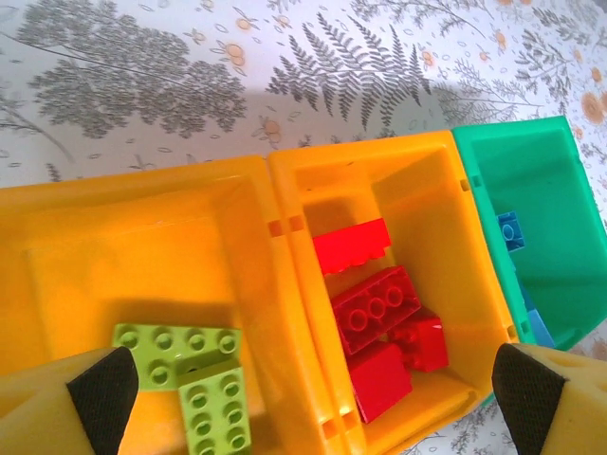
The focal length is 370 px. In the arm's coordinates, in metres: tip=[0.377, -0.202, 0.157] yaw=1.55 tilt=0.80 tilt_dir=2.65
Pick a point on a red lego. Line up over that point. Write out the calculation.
Red lego: pixel (348, 246)
Spot straight below the gripper: (219, 341)
Error right in the picture ≈ 0.073 m
Error up in the picture ≈ 0.054 m
Picture right, in the arm's axes = (cos(yaw), sin(yaw)) = (cos(1.55), sin(1.55)) = (0.021, 1.000)
Picture up, in the arm's axes = (-sin(yaw), cos(yaw)) = (-1.000, 0.021)
Move = error right × picture right + error up × picture up = 0.073 × (0.021, 1.000) + 0.054 × (-1.000, 0.021) = (-0.052, 0.074) m
New position = tip + move = (0.377, -0.202) + (-0.052, 0.074) = (0.325, -0.128) m
Distance to move = √((-0.052)² + 0.074²) = 0.090 m
Already lined up (within 0.02 m)? 0.090 ≥ 0.02, so no
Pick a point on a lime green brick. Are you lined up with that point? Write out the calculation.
Lime green brick: pixel (167, 351)
Spot straight below the gripper: (219, 341)
Error right in the picture ≈ -0.026 m
Error up in the picture ≈ -0.005 m
Picture right, in the arm's axes = (cos(yaw), sin(yaw)) = (cos(1.55), sin(1.55)) = (0.021, 1.000)
Picture up, in the arm's axes = (-sin(yaw), cos(yaw)) = (-1.000, 0.021)
Move = error right × picture right + error up × picture up = -0.026 × (0.021, 1.000) + (-0.005) × (-1.000, 0.021) = (0.004, -0.026) m
New position = tip + move = (0.377, -0.202) + (0.004, -0.026) = (0.381, -0.228) m
Distance to move = √(0.004² + (-0.026)²) = 0.026 m
Lined up (within 0.02 m)? 0.026 ≥ 0.02, so no
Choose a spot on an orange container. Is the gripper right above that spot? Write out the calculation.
Orange container: pixel (405, 180)
Spot straight below the gripper: (219, 341)
Error right in the picture ≈ 0.116 m
Error up in the picture ≈ 0.101 m
Picture right, in the arm's axes = (cos(yaw), sin(yaw)) = (cos(1.55), sin(1.55)) = (0.021, 1.000)
Picture up, in the arm's axes = (-sin(yaw), cos(yaw)) = (-1.000, 0.021)
Move = error right × picture right + error up × picture up = 0.116 × (0.021, 1.000) + 0.101 × (-1.000, 0.021) = (-0.099, 0.118) m
New position = tip + move = (0.377, -0.202) + (-0.099, 0.118) = (0.278, -0.084) m
Distance to move = √((-0.099)² + 0.118²) = 0.154 m
Lined up (within 0.02 m)? 0.154 ≥ 0.02, so no
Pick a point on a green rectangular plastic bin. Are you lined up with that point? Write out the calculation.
Green rectangular plastic bin: pixel (524, 166)
Spot straight below the gripper: (219, 341)
Error right in the picture ≈ 0.234 m
Error up in the picture ≈ 0.129 m
Picture right, in the arm's axes = (cos(yaw), sin(yaw)) = (cos(1.55), sin(1.55)) = (0.021, 1.000)
Picture up, in the arm's axes = (-sin(yaw), cos(yaw)) = (-1.000, 0.021)
Move = error right × picture right + error up × picture up = 0.234 × (0.021, 1.000) + 0.129 × (-1.000, 0.021) = (-0.124, 0.237) m
New position = tip + move = (0.377, -0.202) + (-0.124, 0.237) = (0.253, 0.035) m
Distance to move = √((-0.124)² + 0.237²) = 0.267 m
Lined up (within 0.02 m)? 0.267 ≥ 0.02, so no
